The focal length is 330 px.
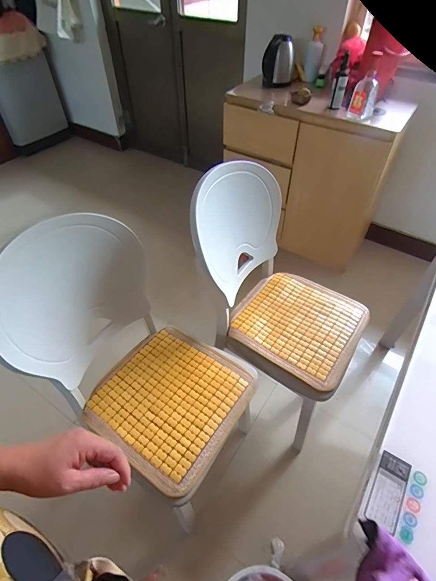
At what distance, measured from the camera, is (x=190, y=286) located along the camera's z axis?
1810 millimetres

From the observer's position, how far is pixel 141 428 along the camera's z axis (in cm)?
88.4

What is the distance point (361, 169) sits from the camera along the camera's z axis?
156.5 cm

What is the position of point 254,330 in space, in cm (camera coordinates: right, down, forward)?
(12.0, 13.1, 111.0)

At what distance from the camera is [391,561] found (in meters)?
0.44

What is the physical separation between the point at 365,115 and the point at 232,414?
4.565ft

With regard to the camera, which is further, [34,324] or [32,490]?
[34,324]

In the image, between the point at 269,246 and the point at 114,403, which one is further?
the point at 269,246

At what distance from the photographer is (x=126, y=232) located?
871mm

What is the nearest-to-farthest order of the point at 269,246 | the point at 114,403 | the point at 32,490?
the point at 32,490
the point at 114,403
the point at 269,246

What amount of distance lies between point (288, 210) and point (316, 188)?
0.658 ft

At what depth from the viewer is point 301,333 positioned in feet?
3.64

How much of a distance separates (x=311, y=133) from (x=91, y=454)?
1.68 metres

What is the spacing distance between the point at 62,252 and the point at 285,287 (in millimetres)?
775

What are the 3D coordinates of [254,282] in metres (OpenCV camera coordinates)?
(0.138, -0.031, 1.265)

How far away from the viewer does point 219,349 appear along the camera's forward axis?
3.592 ft

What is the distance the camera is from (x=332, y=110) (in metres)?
1.55

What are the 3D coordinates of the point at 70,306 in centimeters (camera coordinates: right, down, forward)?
(-39.7, 4.3, 90.3)

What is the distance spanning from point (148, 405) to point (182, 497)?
0.807 feet

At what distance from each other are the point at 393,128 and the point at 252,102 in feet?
2.27

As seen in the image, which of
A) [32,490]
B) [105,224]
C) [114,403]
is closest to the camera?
[32,490]

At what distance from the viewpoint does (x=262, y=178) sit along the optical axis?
1.06 m

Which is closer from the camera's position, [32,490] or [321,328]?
[32,490]
